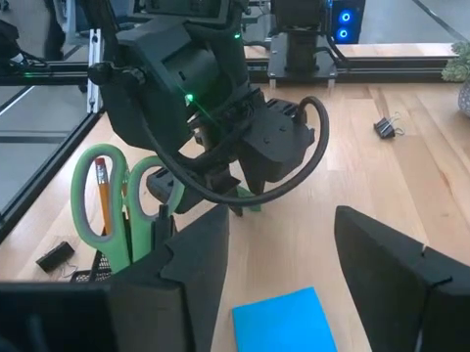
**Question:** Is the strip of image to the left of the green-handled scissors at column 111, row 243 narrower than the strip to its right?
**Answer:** yes

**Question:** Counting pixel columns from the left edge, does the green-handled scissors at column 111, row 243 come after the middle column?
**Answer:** no

